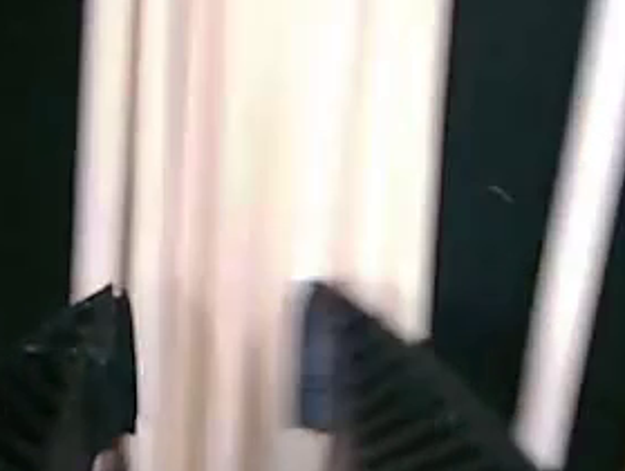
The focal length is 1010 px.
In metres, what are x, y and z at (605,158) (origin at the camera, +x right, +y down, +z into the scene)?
(0.039, -0.010, 0.138)

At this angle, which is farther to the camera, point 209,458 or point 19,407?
point 209,458

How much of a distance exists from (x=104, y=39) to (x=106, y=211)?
0.077 feet

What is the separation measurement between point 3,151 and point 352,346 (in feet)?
0.177

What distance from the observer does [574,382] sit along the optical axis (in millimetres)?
148

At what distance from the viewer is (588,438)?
0.151 metres

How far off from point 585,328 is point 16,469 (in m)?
0.082

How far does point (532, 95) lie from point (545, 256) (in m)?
0.023

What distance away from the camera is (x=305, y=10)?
0.131m

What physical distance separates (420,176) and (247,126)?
0.024 m

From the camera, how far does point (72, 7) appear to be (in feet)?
0.423

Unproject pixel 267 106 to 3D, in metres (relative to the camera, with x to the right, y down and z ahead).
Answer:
(-0.006, -0.017, 0.134)

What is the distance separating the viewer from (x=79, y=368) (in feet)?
0.376

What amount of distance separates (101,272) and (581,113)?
6.8 centimetres

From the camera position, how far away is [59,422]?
0.106 meters

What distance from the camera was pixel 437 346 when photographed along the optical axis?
5.75 inches

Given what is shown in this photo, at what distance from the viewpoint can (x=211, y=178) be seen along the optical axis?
0.136 m

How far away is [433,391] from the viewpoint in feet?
0.372

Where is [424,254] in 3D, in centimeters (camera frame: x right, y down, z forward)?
(1.5, 0.3, 14.1)
